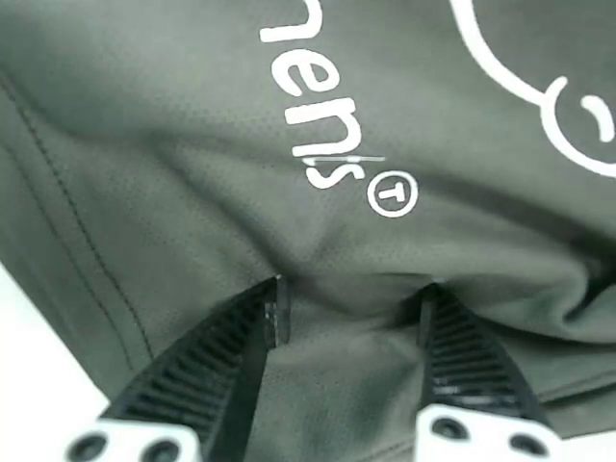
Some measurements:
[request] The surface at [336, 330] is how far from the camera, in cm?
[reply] 13.3 centimetres
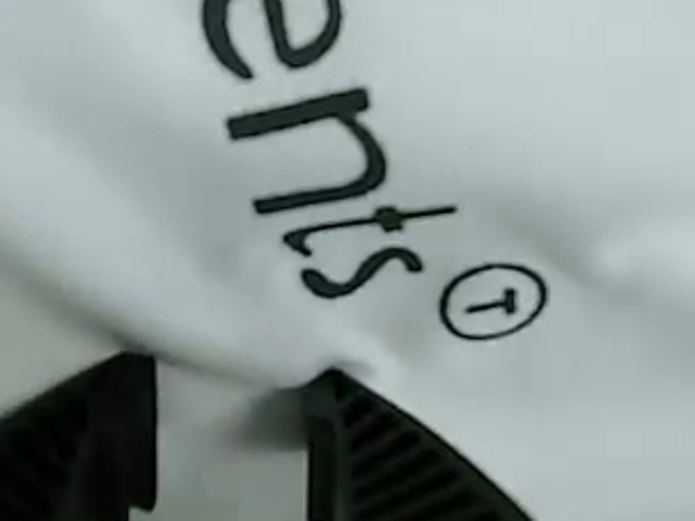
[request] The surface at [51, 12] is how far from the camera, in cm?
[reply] 13.2 centimetres
